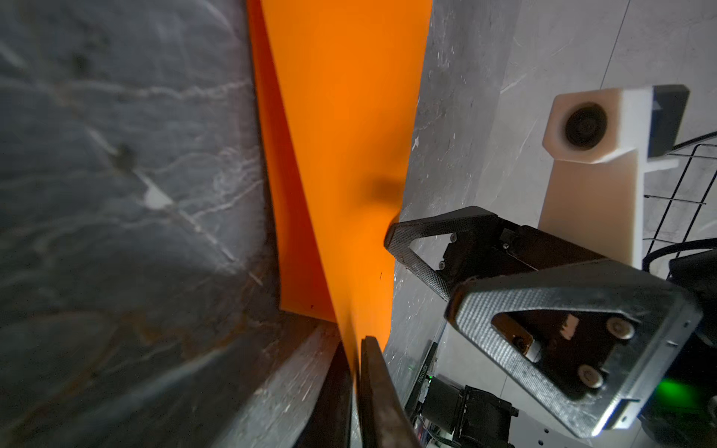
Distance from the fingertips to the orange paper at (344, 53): 0.097 meters.
